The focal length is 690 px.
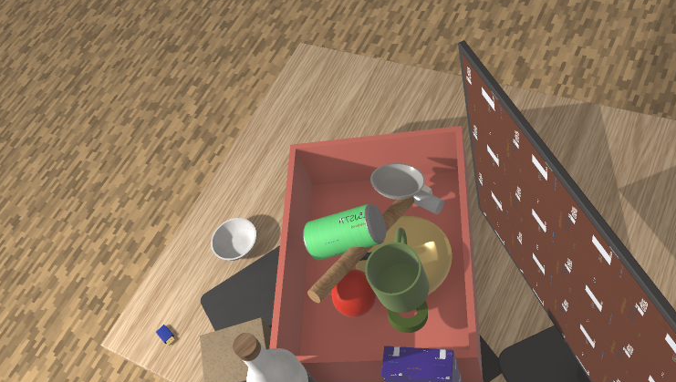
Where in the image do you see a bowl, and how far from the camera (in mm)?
(398, 180), 1177 mm

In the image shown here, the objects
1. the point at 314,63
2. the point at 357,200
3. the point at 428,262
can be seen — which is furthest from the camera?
the point at 314,63

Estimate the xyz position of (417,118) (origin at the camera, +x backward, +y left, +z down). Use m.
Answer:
(-1.339, -0.154, -0.140)

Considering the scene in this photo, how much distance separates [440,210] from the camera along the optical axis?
1.158 metres

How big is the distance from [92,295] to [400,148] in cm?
165.9

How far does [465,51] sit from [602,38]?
2.008 metres

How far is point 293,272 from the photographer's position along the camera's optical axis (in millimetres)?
1130

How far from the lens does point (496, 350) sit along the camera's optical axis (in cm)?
105.7

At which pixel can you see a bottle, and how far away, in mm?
[277,376], 879 mm

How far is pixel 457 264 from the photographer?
3.762ft

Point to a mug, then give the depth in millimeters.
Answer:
[397,275], 1080 millimeters

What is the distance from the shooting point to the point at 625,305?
0.645 metres

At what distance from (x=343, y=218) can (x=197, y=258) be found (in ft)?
1.132

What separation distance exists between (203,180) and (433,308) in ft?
5.469

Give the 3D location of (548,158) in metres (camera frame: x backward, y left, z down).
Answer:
(-0.669, -0.204, -0.032)

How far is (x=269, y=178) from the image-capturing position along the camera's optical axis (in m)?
1.344

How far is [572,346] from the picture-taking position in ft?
2.956

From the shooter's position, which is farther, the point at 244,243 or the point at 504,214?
the point at 244,243

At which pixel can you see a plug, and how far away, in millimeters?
(165,335), 1197 millimeters

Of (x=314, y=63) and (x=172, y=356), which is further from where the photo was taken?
(x=314, y=63)

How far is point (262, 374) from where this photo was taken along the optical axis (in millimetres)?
868
